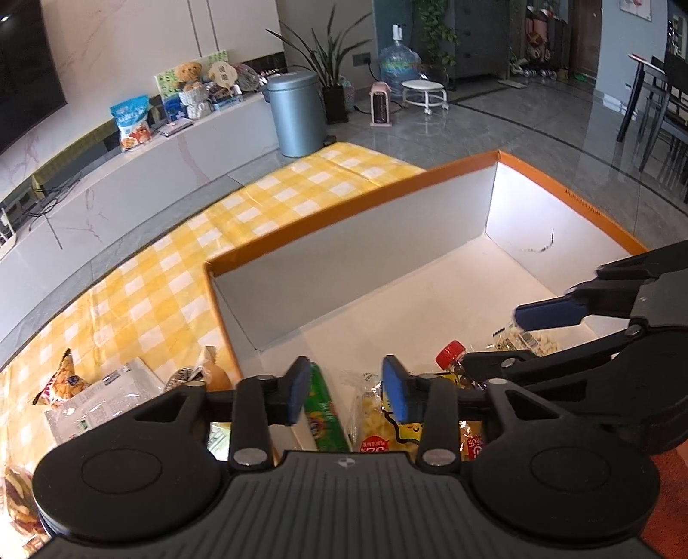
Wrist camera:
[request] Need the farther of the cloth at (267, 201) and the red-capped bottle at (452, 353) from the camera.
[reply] the cloth
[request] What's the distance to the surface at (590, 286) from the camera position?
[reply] 5.5 inches
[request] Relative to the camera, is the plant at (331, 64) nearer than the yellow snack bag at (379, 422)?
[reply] no
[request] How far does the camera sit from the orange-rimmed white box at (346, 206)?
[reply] 8.9 inches
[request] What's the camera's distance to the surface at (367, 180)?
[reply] 17.4 inches
